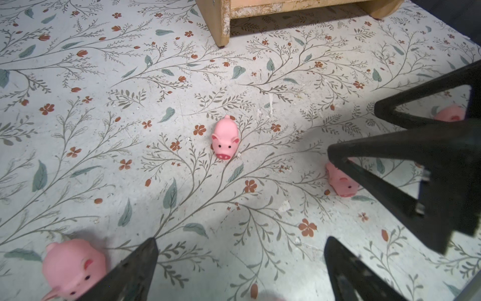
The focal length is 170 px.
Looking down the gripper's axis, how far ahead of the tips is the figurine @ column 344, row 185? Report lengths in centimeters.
around 8.8 cm

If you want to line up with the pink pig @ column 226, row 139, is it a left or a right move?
left

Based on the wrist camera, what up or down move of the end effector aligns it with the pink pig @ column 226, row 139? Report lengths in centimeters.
up by 1.2 cm

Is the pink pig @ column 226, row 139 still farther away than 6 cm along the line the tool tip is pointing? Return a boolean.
true

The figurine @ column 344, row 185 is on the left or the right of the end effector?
right

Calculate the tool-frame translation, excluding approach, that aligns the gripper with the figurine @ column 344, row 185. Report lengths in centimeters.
right by 11.7 cm, down by 2.8 cm

